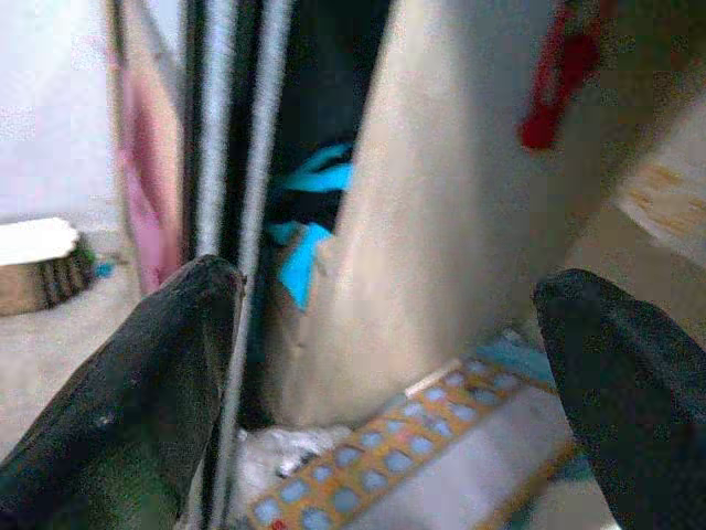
How far away does pixel (378, 321) sit from the point where this was shot? Reply in plain English. Answer: From where the picture was taken, pixel (378, 321) is about 54.2 cm away.
For pixel (427, 148) and pixel (420, 497), whose distance to the camera is larger? Reply in plain English. Answer: Measured from the camera, the farther of pixel (427, 148) and pixel (420, 497) is pixel (420, 497).
Quick one: depth of pixel (52, 310)? Reply in plain English. Answer: Pixel (52, 310) lies at roughly 102.1 cm from the camera.
Distance of pixel (389, 392) from the lens? Reply in plain English. Answer: The distance between the lens and pixel (389, 392) is 65.1 cm.
Compare the depth of pixel (372, 478) and pixel (677, 195); which is closer to the camera? Reply in plain English. Answer: Of pixel (372, 478) and pixel (677, 195), the one in front from the camera's view is pixel (677, 195).
